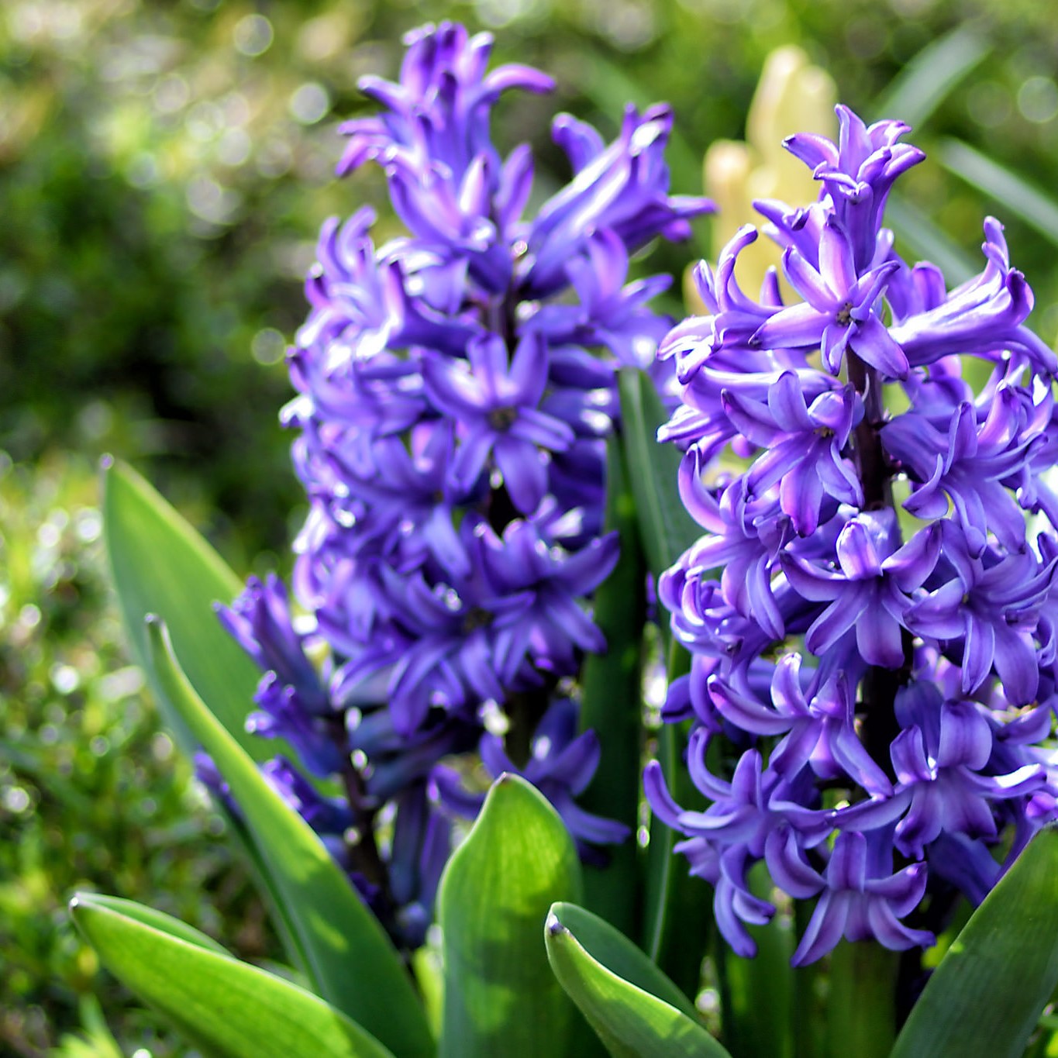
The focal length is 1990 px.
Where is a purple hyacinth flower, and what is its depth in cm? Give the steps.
Position in the image: (499, 414)
Opposite edges: (473, 339), (530, 512)
Apparent span = sqrt((530 - 473)^2 + (512 - 339)^2) = 182 px
Actual span: about 2.9 cm
Depth = focal length * actual span / apparent span = 1990 * 2.9 / 182 = 31.7 cm
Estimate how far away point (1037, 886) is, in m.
0.279
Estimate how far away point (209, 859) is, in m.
0.447
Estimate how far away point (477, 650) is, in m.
0.317
